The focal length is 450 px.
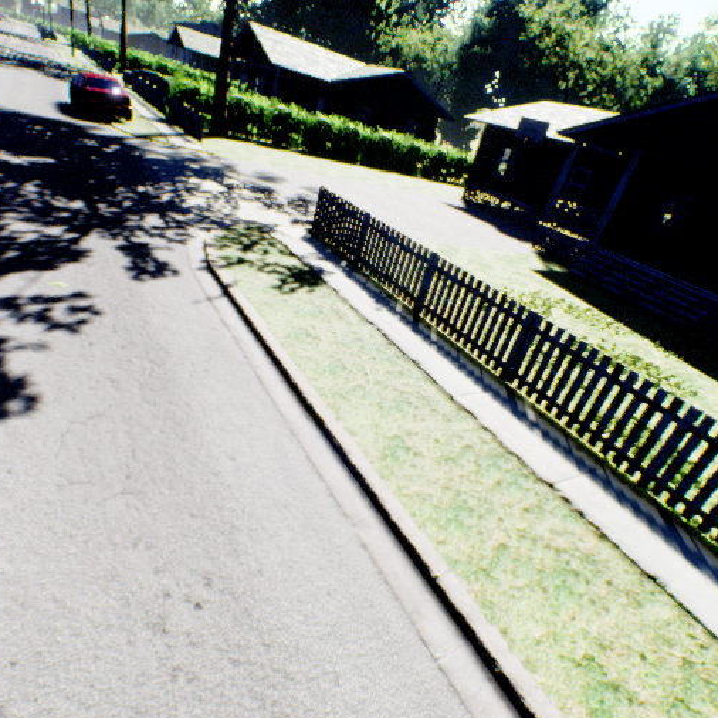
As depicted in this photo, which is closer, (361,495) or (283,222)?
(361,495)

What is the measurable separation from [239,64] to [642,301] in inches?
2625

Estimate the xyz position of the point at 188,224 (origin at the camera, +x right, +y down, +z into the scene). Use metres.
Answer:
(-3.93, -3.10, 10.48)

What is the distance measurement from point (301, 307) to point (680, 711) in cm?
663

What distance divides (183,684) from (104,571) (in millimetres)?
1006

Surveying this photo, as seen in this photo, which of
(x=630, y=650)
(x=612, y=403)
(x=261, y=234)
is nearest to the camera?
(x=630, y=650)

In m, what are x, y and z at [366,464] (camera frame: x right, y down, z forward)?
(0.08, 1.11, 4.80)

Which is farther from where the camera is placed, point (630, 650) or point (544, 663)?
point (630, 650)

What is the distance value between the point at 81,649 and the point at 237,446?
212 centimetres

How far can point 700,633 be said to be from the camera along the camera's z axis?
398 centimetres

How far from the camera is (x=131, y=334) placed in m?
6.04

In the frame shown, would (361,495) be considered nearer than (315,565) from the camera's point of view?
No

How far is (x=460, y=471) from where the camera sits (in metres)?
5.08

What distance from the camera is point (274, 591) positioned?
11.5ft

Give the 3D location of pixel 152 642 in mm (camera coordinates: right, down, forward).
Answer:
(-1336, 1830, 2994)

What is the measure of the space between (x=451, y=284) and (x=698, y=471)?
4.65m

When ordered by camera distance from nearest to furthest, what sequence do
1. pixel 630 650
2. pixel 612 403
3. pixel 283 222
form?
1. pixel 630 650
2. pixel 612 403
3. pixel 283 222

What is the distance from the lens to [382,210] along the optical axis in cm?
1833

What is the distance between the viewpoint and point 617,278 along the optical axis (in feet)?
51.8

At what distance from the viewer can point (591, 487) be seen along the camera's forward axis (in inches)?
214

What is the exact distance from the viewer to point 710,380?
1021 centimetres

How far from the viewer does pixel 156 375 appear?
17.8 ft

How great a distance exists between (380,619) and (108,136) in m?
19.7
